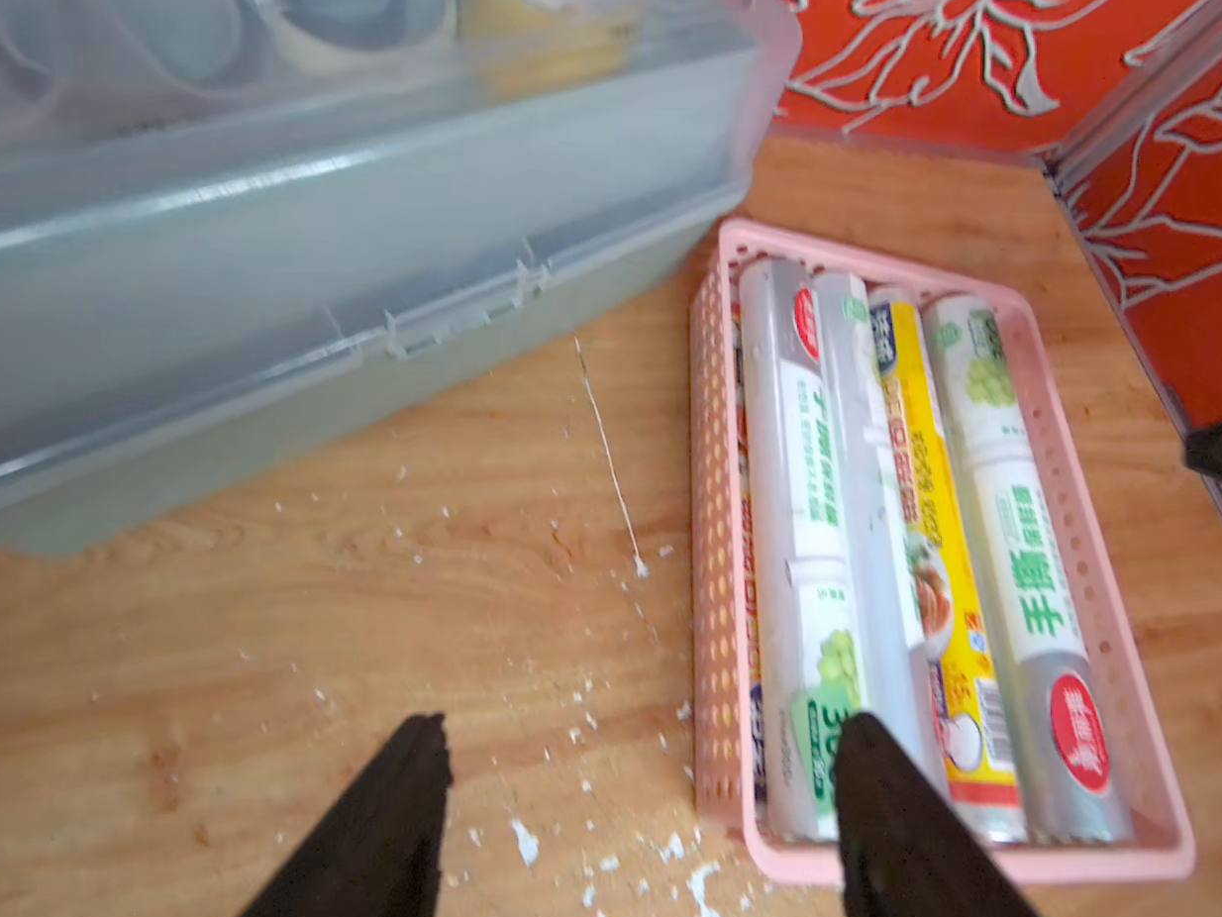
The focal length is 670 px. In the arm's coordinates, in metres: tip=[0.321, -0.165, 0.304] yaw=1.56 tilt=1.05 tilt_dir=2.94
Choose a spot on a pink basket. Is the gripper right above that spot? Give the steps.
Pink basket: at (1160, 858)
Spot straight below the gripper: (448, 785)
Offset right in the picture ≈ 0.355 m
Offset up in the picture ≈ -0.030 m
Picture right, in the arm's axes = (cos(yaw), sin(yaw)) = (cos(1.56), sin(1.56)) = (0.011, 1.000)
Picture up, in the arm's axes = (-sin(yaw), cos(yaw)) = (-1.000, 0.011)
Move = offset right × picture right + offset up × picture up = 0.355 × (0.011, 1.000) + (-0.030) × (-1.000, 0.011) = (0.034, 0.355) m
Target = tip + move = (0.321, -0.165) + (0.034, 0.355) = (0.355, 0.190) m
Length of the move = √(0.034² + 0.355²) = 0.357 m
Lined up (within 0.02 m)? 0.357 ≥ 0.02, so no
